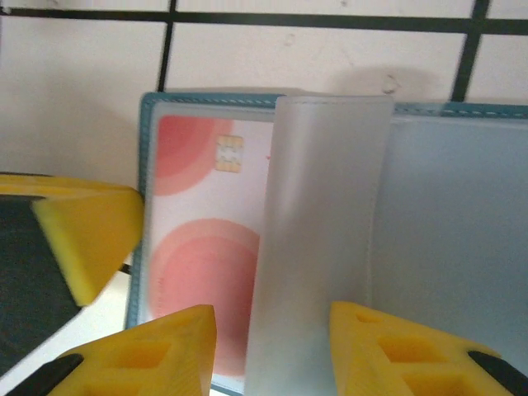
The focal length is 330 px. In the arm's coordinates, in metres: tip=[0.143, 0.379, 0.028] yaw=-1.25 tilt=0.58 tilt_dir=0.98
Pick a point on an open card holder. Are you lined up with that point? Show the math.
Open card holder: at (462, 231)
Where the gripper would land: (270, 321)
Gap right in the picture ~ 0.050 m
Gap up in the picture ~ 0.026 m
Picture right, in the arm's axes = (cos(yaw), sin(yaw)) = (cos(-1.25), sin(-1.25)) = (0.315, -0.949)
Picture up, in the arm's axes = (-sin(yaw), cos(yaw)) = (0.949, 0.315)
Move = gap right * picture right + gap up * picture up = 0.050 * (0.315, -0.949) + 0.026 * (0.949, 0.315) = (0.040, -0.039) m
Goal = tip + move = (0.143, 0.379) + (0.040, -0.039) = (0.183, 0.340) m
Distance to move = sqrt(0.040**2 + (-0.039)**2) = 0.056 m
Lined up (within 0.02 m)? 0.056 >= 0.02, so no
